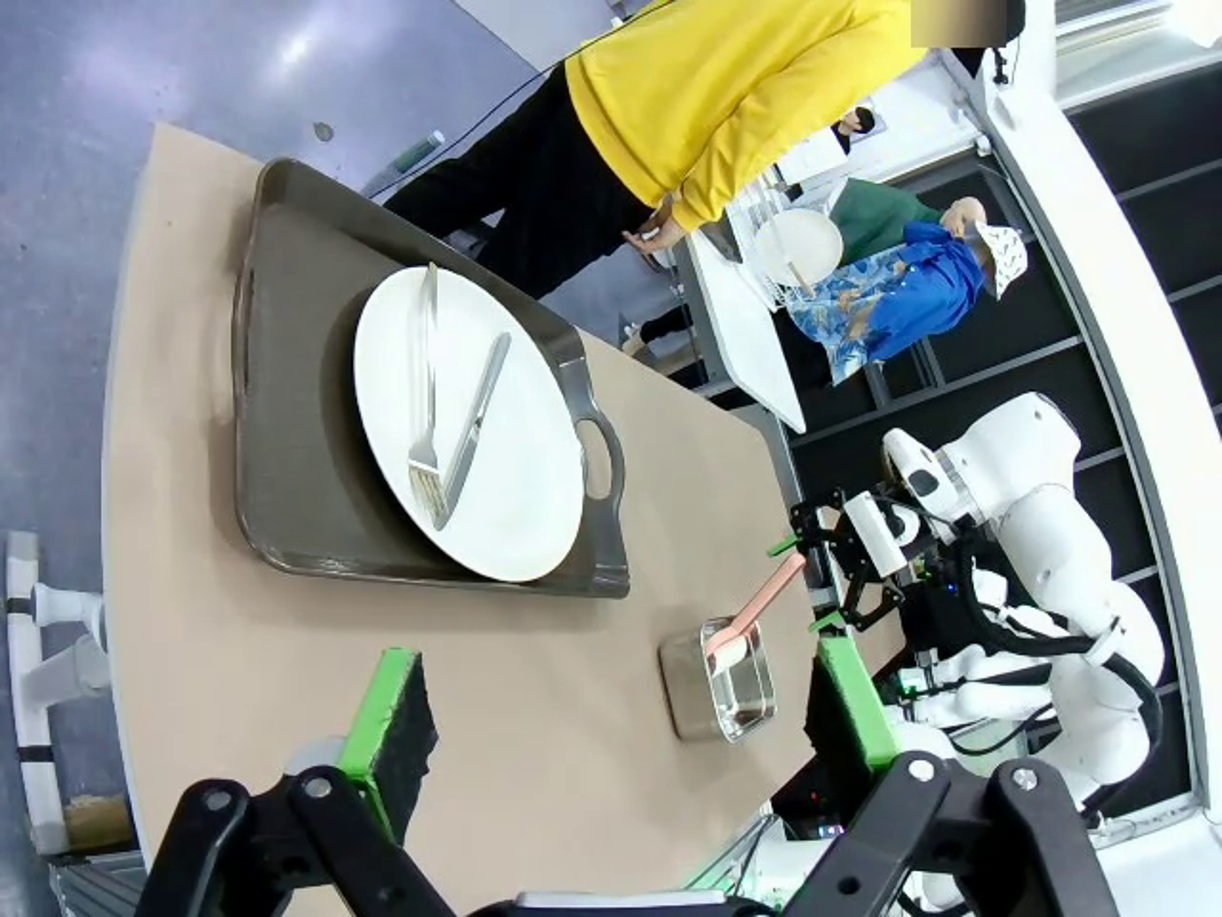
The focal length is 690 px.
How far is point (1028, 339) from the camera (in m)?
3.751
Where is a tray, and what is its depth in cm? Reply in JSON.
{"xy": [319, 514], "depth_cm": 38.5}
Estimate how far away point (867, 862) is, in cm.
8.3
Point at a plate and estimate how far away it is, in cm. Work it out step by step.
Pixel: (516, 520)
Edges: (398, 272), (537, 578)
Apparent size = √((537 - 398)² + (578 - 272)²) = 336 px
Actual size ≈ 25.1 cm
Distance = focal length × actual size / apparent size = 690 × 25.1 / 336 = 51.5 cm
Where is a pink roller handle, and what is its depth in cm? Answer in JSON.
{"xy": [728, 635], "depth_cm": 70.5}
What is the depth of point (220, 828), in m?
0.082
